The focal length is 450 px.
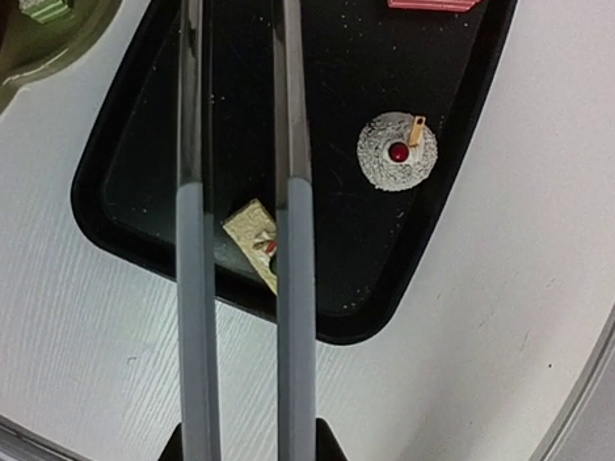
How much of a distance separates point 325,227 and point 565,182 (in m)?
0.215

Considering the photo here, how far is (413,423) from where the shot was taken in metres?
0.359

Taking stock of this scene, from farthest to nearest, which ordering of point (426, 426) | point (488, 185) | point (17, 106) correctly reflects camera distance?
point (426, 426) > point (488, 185) > point (17, 106)

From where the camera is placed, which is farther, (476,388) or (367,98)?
(476,388)

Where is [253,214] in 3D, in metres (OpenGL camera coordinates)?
(-0.034, 0.010, -0.281)

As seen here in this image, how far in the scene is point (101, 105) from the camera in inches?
11.38

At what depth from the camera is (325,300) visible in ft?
1.085

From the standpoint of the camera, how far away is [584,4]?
0.327 m

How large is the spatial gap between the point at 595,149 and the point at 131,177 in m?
0.388

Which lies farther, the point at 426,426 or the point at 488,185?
the point at 426,426

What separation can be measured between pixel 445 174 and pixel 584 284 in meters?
0.190

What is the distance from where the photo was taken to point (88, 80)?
285mm

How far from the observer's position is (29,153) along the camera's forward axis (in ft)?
0.938

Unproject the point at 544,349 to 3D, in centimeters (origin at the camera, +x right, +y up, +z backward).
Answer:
(21.8, -10.8, -36.6)

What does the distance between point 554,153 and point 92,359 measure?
16.18 inches

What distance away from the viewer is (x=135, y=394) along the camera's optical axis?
0.324 metres

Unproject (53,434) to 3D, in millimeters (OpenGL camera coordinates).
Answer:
(-215, -181, -320)

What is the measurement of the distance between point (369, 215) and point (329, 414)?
0.163m

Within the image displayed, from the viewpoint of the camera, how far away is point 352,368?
0.342 m

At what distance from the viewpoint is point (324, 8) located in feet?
0.984

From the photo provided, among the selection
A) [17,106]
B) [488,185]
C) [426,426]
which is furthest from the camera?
[426,426]

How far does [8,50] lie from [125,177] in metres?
0.140
